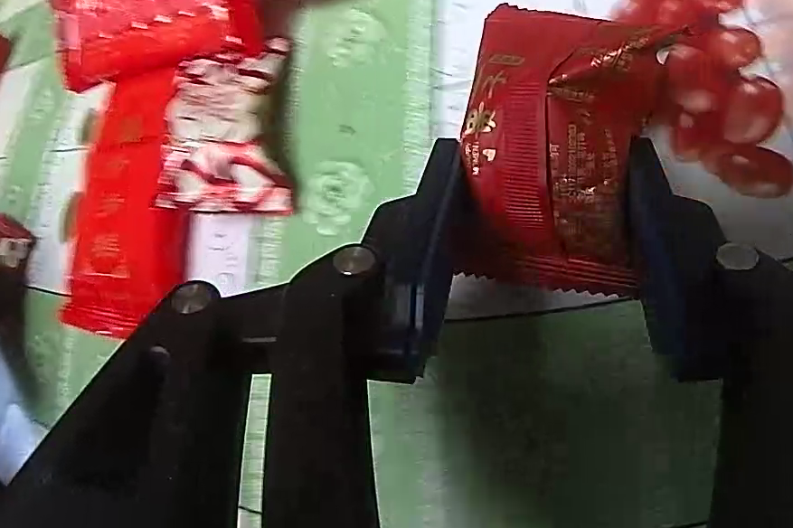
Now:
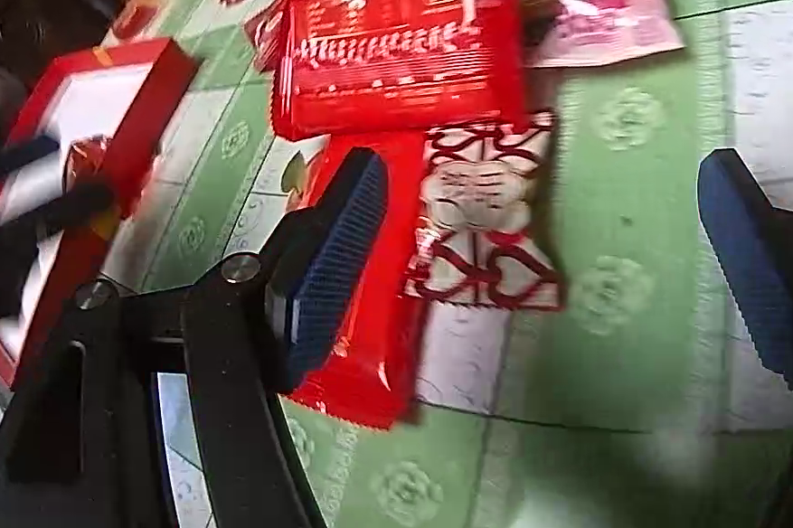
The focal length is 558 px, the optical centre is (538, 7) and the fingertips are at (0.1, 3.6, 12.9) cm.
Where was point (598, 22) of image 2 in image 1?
out of view
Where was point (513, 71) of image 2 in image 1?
[247, 1]
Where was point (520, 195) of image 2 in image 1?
[251, 109]
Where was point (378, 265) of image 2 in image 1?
[137, 186]
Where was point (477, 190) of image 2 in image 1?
[213, 107]
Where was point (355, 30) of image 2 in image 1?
out of view
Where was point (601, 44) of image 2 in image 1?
out of view
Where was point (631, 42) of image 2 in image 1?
out of view
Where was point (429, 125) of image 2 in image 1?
[181, 58]
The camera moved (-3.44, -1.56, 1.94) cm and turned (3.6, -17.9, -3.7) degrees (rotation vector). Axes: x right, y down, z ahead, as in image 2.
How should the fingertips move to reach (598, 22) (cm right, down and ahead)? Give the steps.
Same point in image 1: out of view, so can't triangulate
Estimated depth ≈ 18.4 cm
Right of the camera = (x - centre x) · depth / focal length = (598 - 538) · 18.4 / 558 = 2.0 cm
Down from the camera = (y - centre y) · depth / focal length = (22 - 7) · 18.4 / 558 = 0.5 cm
From the fingertips = (right, down, depth) - fingertips = (2.0, 0.5, 18.4) - (0.1, 3.6, 12.9) = (1.9, -3.1, 5.5) cm
Between the fingers? no
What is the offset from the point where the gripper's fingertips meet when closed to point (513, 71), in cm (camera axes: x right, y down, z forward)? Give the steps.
Same point in image 1: (247, 1)
Lens distortion: too large to triangulate
Estimated depth ≈ 17.3 cm
Right of the camera = (x - centre x) · depth / focal length = (513 - 538) · 17.3 / 558 = -0.8 cm
Down from the camera = (y - centre y) · depth / focal length = (71 - 7) · 17.3 / 558 = 2.0 cm
From the fingertips = (right, down, depth) - fingertips = (-0.8, 2.0, 17.3) - (0.1, 3.6, 12.9) = (-0.9, -1.6, 4.4) cm
Between the fingers? no
